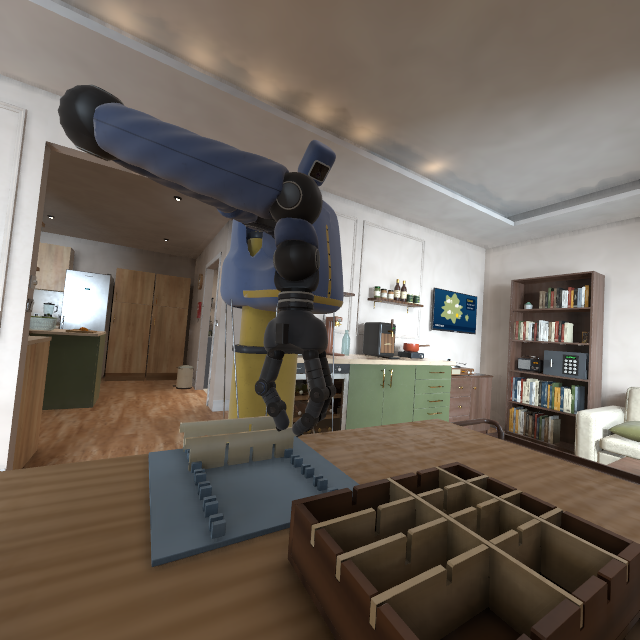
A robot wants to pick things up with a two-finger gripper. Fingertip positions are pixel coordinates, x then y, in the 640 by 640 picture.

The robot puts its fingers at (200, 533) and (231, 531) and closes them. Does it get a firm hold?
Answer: Yes

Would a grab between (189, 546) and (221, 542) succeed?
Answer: No

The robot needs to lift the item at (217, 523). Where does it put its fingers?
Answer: [[199, 533], [233, 526]]

